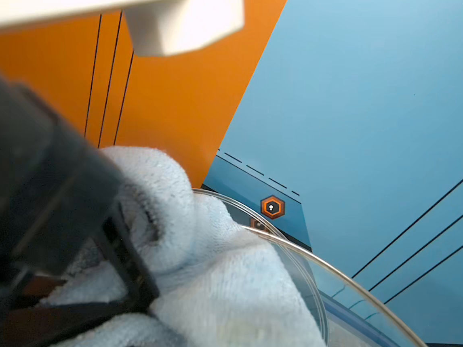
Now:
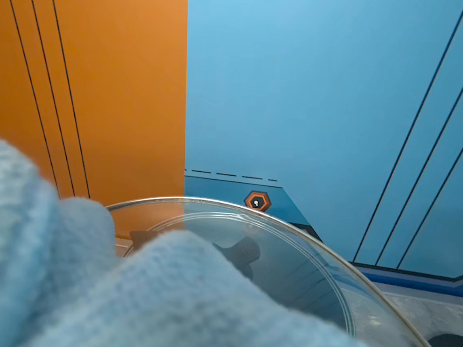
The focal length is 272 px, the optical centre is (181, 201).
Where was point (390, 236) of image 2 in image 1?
[375, 286]
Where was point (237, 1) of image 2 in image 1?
[340, 11]
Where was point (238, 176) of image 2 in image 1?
[266, 177]
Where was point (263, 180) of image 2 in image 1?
[287, 190]
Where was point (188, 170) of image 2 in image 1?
[221, 151]
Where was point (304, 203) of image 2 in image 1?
[313, 226]
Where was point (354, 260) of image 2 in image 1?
[334, 294]
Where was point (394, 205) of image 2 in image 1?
[391, 262]
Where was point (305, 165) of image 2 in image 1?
[331, 193]
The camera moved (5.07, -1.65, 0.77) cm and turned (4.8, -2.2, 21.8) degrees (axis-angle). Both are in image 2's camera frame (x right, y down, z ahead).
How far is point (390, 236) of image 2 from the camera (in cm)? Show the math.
Same point in image 1: (375, 286)
Lens distortion: small, but non-square pixels can throw off triangulation
Depth by eye ~ 46.4 cm
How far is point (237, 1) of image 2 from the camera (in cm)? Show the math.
Same point in image 1: (340, 11)
Lens distortion: small, but non-square pixels can throw off triangulation
Depth by eye ~ 35.2 cm
